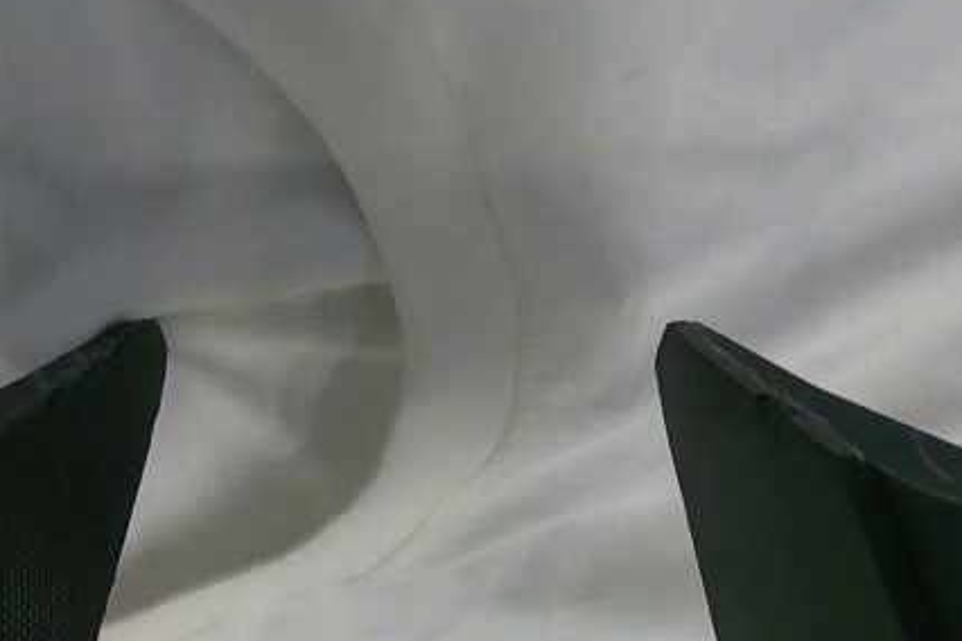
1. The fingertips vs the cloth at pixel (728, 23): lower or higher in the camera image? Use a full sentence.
In the camera image, the fingertips appear lower than the cloth at pixel (728, 23).
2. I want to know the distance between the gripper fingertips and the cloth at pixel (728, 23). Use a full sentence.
The cloth at pixel (728, 23) is located 0.08 m from the end effector's fingertips.
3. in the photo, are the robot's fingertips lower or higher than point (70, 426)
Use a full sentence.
In the photo, the robot's fingertips appear higher than point (70, 426).
